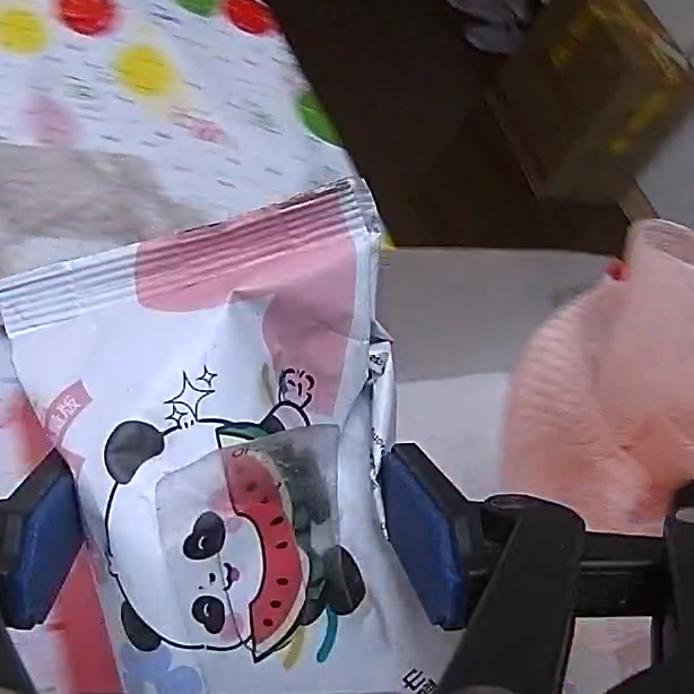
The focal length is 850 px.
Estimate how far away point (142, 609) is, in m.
0.123
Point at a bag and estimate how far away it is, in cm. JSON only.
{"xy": [210, 380], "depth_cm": 13.4}
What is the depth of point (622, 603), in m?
0.088
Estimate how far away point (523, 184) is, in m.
1.870
